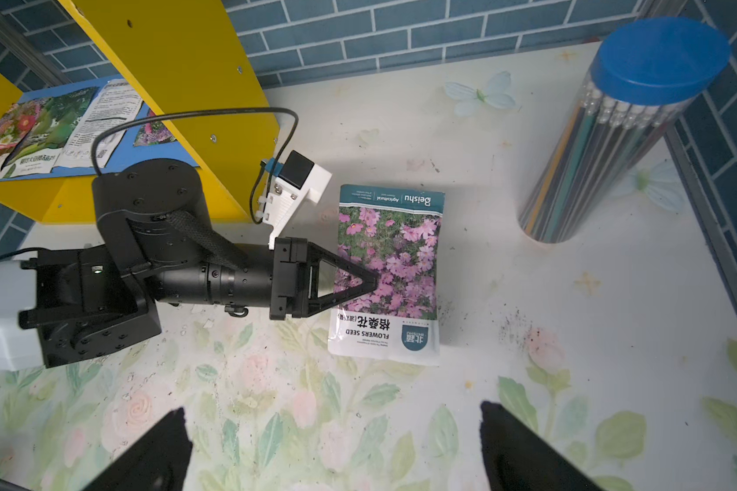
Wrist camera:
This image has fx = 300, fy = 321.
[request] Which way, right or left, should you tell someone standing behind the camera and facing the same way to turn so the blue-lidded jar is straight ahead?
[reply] right
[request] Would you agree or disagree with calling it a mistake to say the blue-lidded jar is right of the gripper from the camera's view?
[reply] disagree
